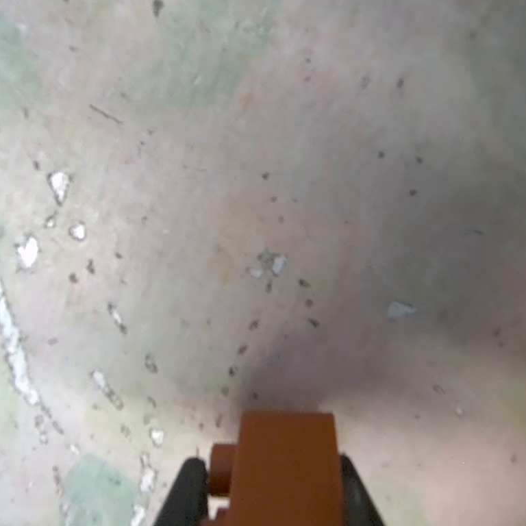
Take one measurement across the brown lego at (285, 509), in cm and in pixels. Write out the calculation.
Actual size ≈ 2.0 cm
Edges: (220, 509), (342, 509)
Size in the image = 342 - 220 = 122 px
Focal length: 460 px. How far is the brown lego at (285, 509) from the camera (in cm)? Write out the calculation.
Distance = focal length × actual size / size in the image = 460 × 2.0 / 122 = 7.5 cm
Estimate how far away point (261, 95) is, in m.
0.09
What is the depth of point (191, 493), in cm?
8.1
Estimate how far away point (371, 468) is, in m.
0.12
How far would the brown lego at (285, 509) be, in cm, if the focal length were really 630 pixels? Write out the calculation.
Distance = focal length × actual size / size in the image = 630 × 2.0 / 122 = 10.3 cm
